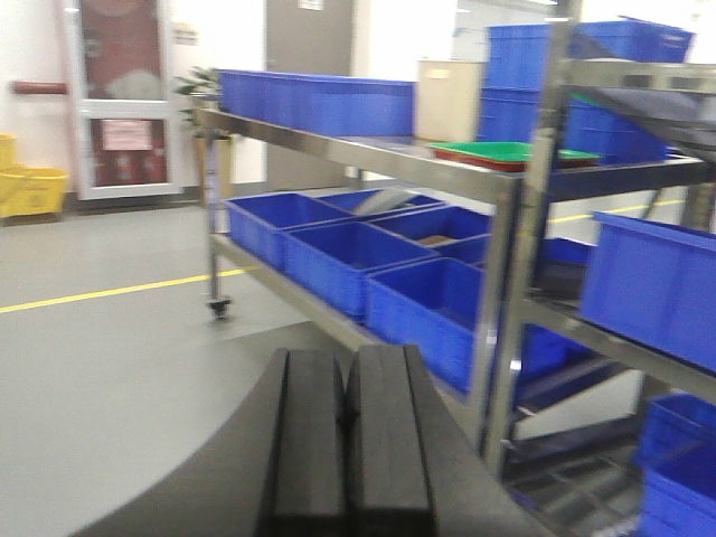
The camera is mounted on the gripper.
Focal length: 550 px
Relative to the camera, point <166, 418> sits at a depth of 66.9 inches.
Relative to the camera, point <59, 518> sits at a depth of 51.7 inches.
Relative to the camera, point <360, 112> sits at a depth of 66.0 inches.
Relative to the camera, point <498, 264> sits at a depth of 41.3 inches.
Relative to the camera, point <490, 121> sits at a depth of 61.3 inches.
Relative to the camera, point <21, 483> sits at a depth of 55.5 inches.
